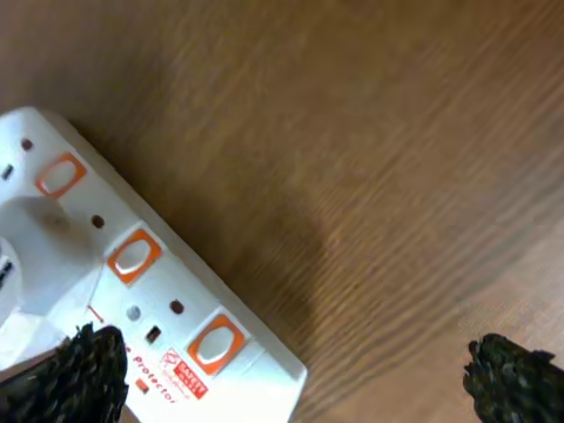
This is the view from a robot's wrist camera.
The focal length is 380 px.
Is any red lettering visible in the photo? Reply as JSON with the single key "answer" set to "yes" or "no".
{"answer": "yes"}
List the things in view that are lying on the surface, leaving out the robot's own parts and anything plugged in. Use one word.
Powerstrip
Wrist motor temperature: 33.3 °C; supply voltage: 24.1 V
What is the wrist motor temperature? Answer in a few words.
33.3 °C
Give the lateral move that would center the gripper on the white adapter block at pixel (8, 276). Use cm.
left 11.1cm
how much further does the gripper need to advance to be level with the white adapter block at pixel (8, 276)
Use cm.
4.6cm
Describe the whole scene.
A white power strip with orange-framed switches lies on a brown surface with a wood grain, at the left of the photo. Something white is plugged into it, and there is red printing near its end. Two dark, textured gripper tips show at the bottom of the view.
